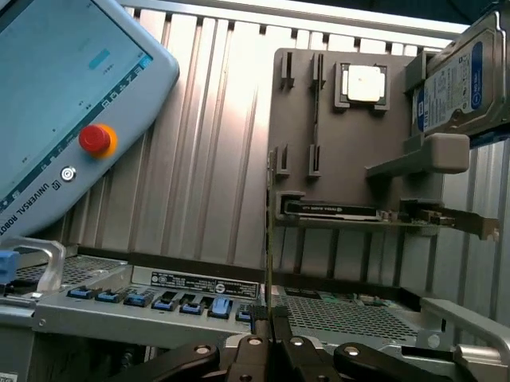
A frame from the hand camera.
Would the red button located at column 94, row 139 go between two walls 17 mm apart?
no
